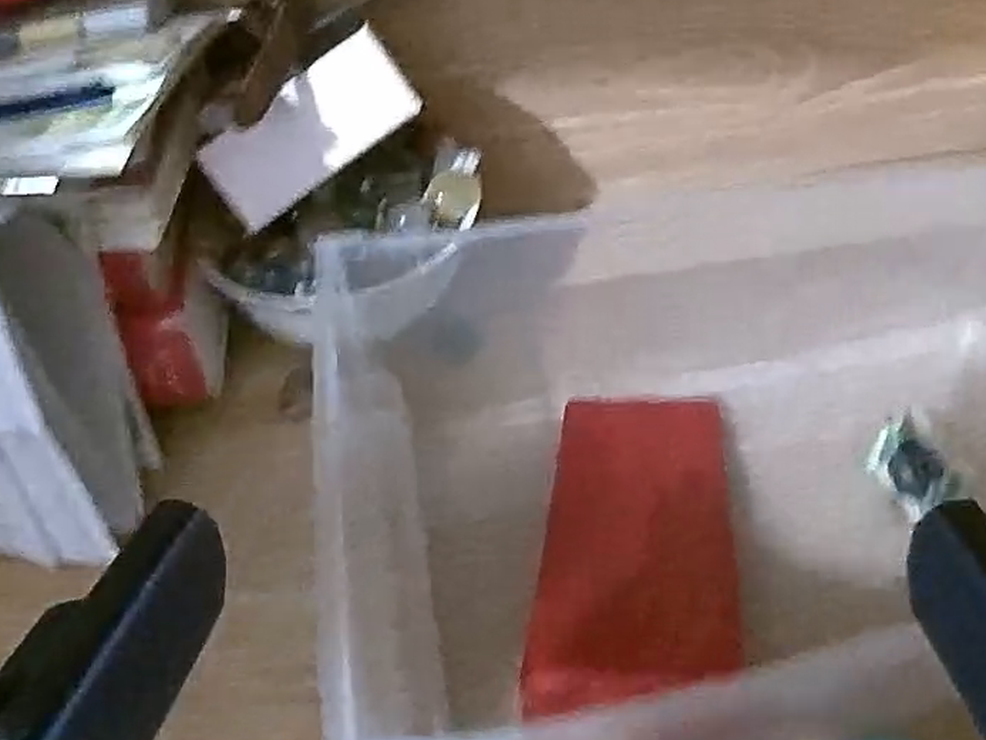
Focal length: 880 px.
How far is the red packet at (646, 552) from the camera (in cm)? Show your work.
True size: about 5.5 cm
Opposite edges: (540, 561), (736, 545)
Apparent size = sqrt((736 - 540)^2 + (561 - 545)^2) = 197 px
Distance from the camera = focal length * true size / apparent size = 880 * 5.5 / 197 = 24.6 cm
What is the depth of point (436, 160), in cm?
32.3
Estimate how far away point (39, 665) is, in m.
0.069
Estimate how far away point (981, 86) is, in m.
0.417
